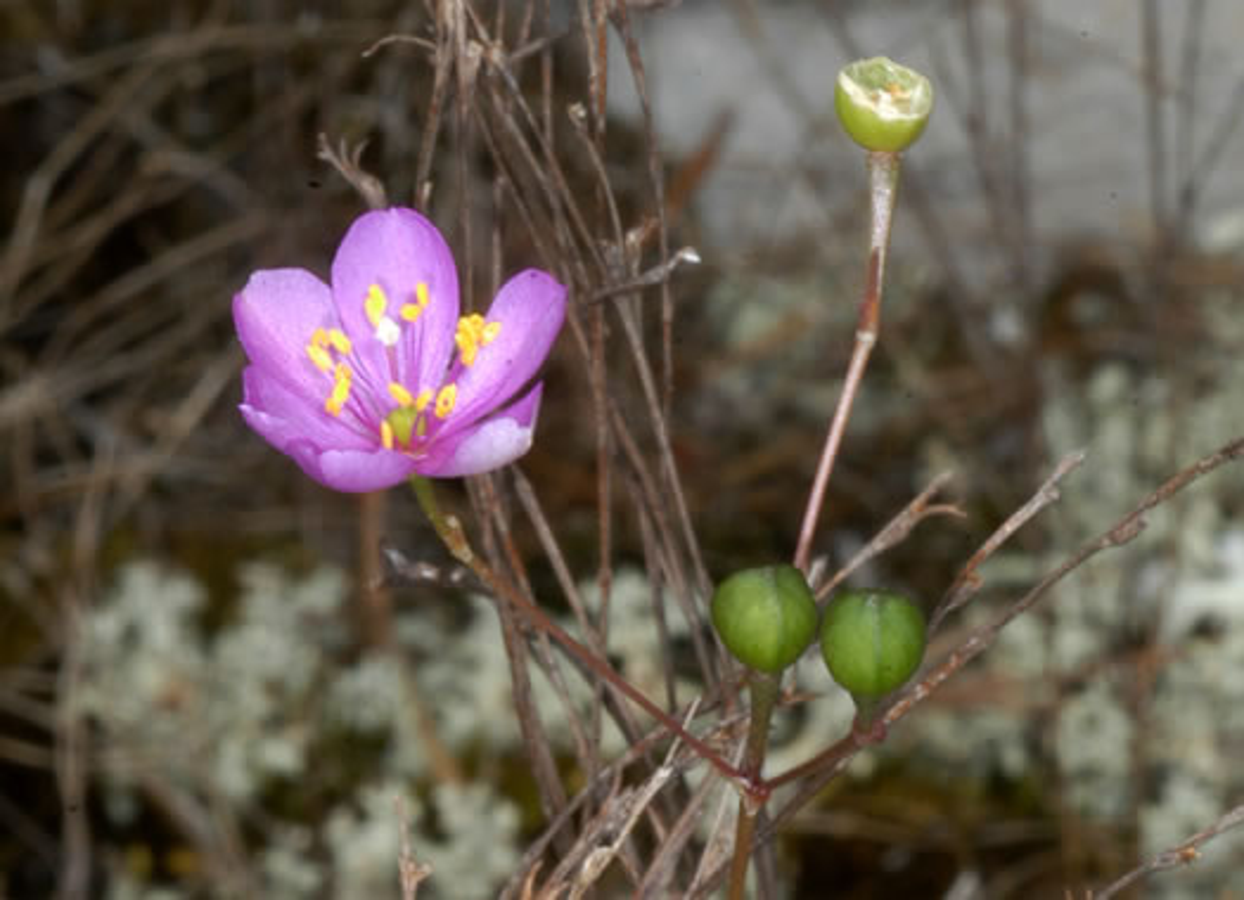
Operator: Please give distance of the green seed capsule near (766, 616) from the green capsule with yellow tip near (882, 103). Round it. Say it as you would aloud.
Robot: two centimetres
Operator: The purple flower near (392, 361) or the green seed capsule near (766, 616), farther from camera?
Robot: the purple flower
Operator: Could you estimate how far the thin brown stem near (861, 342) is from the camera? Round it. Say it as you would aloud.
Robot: twelve centimetres
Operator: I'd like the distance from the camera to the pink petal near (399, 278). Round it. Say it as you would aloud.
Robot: thirteen centimetres
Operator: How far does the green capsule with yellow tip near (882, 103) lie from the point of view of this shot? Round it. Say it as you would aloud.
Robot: eleven centimetres
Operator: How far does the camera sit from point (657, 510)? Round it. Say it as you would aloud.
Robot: thirteen centimetres
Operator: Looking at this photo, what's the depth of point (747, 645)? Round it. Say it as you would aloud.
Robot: eleven centimetres
